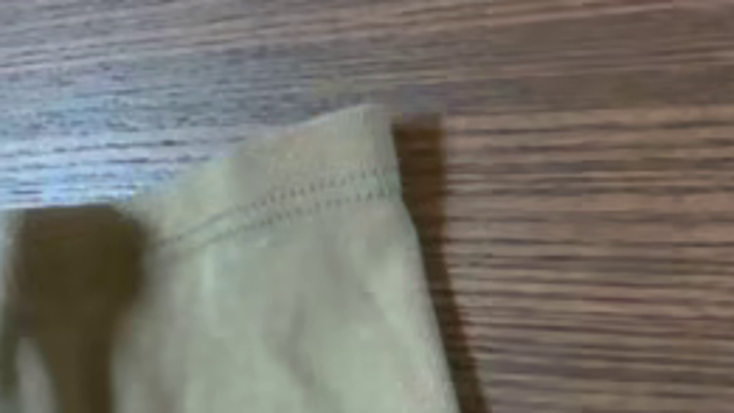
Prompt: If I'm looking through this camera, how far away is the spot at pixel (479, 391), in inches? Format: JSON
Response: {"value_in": 5.2}

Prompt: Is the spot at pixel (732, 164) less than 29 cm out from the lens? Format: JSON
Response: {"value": true}

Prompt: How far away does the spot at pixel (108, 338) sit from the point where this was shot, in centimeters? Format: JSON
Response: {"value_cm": 15.2}

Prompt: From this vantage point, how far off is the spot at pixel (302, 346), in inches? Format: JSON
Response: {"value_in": 5.6}

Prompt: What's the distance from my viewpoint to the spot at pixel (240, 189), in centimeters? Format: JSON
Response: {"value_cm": 14.8}

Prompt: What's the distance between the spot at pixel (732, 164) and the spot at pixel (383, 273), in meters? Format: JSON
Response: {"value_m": 0.050}

